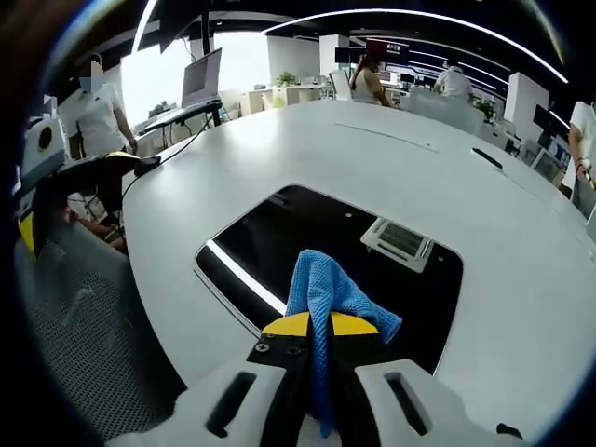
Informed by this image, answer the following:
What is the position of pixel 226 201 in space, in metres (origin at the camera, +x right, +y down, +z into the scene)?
(-0.107, -0.031, 0.242)

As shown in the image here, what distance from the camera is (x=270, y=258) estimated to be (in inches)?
6.60

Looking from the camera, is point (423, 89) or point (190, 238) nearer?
point (190, 238)

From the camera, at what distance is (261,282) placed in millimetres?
150

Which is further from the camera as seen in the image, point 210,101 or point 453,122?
point 453,122

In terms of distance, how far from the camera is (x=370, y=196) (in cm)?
23.4

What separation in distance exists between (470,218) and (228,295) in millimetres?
298

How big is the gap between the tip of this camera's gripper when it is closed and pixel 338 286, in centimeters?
1.9

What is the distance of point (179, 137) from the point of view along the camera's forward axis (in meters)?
2.021

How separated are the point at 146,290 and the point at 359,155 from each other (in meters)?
0.375

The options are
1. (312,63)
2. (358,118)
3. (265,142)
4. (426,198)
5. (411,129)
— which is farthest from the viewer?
(312,63)

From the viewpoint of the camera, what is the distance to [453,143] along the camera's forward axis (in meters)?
0.447

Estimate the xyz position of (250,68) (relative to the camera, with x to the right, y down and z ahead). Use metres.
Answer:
(-1.432, -3.887, 3.525)

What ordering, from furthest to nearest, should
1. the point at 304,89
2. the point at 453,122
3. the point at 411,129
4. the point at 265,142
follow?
the point at 304,89
the point at 453,122
the point at 411,129
the point at 265,142

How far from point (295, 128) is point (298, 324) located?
517mm

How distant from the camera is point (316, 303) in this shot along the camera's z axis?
0.107m

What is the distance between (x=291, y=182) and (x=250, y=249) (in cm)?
12.6

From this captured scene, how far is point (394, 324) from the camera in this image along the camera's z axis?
0.105 m

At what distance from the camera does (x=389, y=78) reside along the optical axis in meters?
2.108

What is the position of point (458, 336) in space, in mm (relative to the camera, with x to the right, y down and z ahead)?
(118, 88, 100)

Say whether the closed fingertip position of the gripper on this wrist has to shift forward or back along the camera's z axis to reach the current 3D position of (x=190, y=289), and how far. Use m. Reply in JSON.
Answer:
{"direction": "forward", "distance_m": 0.019}

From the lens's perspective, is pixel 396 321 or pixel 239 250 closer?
pixel 396 321

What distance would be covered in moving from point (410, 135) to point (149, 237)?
0.626 metres

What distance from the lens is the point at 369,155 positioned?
0.334 m

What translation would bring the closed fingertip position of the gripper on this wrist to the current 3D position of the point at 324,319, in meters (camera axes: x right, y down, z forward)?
(-0.002, -0.003, -0.029)

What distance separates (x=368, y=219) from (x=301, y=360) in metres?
0.163

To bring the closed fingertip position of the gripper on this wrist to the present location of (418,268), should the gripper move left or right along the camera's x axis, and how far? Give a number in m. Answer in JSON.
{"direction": "right", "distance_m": 0.086}
